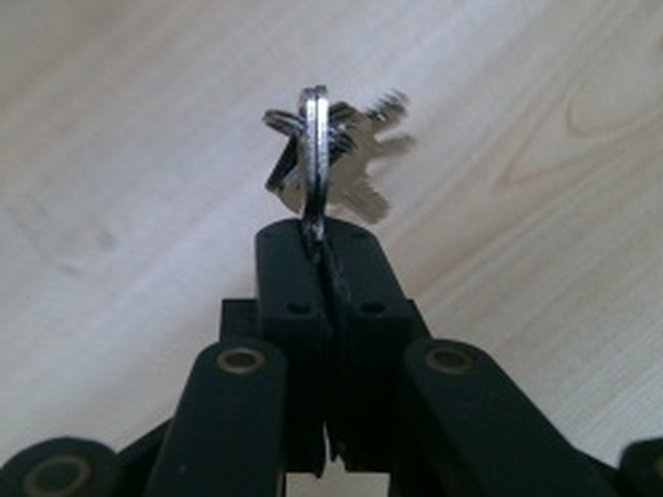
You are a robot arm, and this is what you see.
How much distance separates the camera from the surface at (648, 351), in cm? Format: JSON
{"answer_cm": 20.1}

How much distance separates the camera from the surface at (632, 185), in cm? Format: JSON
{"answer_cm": 20.4}

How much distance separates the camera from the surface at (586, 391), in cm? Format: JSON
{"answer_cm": 19.8}

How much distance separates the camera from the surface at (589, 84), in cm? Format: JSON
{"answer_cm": 20.5}

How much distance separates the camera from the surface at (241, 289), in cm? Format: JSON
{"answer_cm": 19.1}

